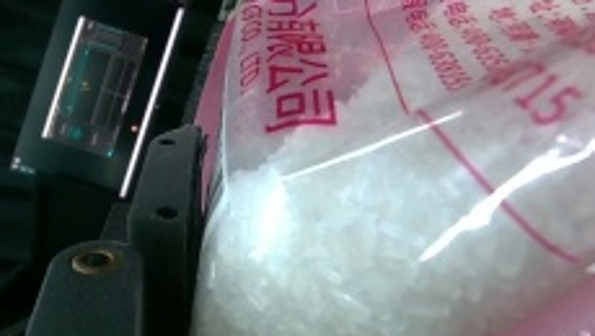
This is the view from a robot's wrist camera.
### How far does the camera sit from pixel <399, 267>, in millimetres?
Estimated at 77mm.

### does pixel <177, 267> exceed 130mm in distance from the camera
no

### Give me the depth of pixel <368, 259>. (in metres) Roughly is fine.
It's 0.08m away.

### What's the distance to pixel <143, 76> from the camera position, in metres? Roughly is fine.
About 1.54m from the camera.

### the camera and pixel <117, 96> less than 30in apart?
no

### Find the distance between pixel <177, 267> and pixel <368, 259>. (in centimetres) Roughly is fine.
3cm

